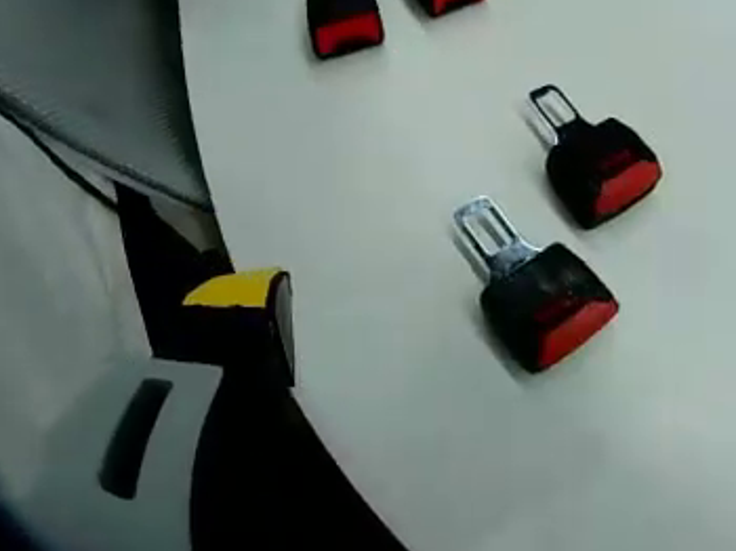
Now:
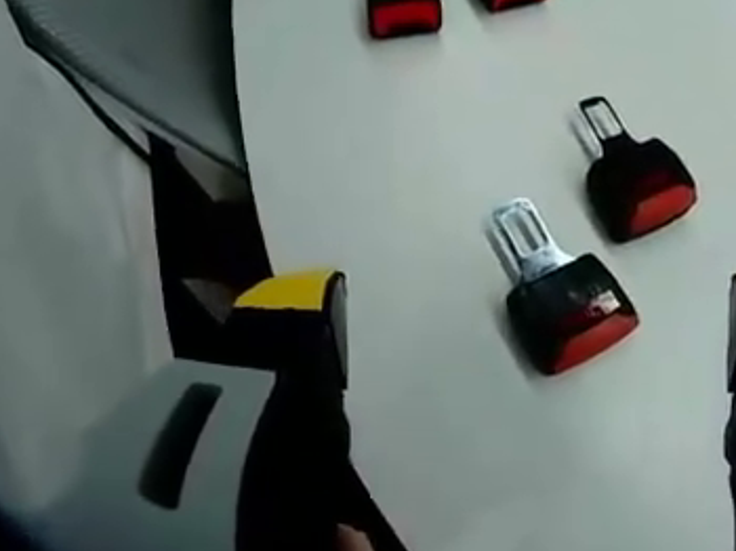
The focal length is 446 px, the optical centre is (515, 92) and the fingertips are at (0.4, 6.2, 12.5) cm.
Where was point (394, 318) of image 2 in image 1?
[366, 326]
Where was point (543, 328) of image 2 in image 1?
[522, 324]
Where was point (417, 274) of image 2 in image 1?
[386, 284]
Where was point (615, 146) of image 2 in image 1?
[570, 132]
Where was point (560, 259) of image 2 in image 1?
[528, 252]
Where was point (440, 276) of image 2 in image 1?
[407, 280]
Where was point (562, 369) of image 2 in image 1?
[547, 364]
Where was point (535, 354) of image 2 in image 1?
[517, 351]
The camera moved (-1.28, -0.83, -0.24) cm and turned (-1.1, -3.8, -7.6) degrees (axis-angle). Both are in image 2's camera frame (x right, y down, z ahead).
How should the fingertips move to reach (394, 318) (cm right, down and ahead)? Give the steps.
Same point in image 1: (366, 326)
Lens distortion: too large to triangulate
Estimated depth ≈ 18.8 cm
Right of the camera ≈ -5.8 cm
Down from the camera ≈ 10.8 cm
From the fingertips = (right, down, depth) − fingertips = (-5.8, 10.8, 18.8) − (0.4, 6.2, 12.5) = (-6.2, 4.6, 6.3) cm
Would the fingertips close on that exact spot? no
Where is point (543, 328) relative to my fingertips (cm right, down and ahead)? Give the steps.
Same point in image 1: (522, 324)
Lens distortion: too large to triangulate
Estimated depth ≈ 17.8 cm
Right of the camera ≈ 1.3 cm
Down from the camera ≈ 10.5 cm
From the fingertips = (right, down, depth) − fingertips = (1.3, 10.5, 17.8) − (0.4, 6.2, 12.5) = (0.9, 4.3, 5.3) cm
Would the fingertips close on that exact spot? no
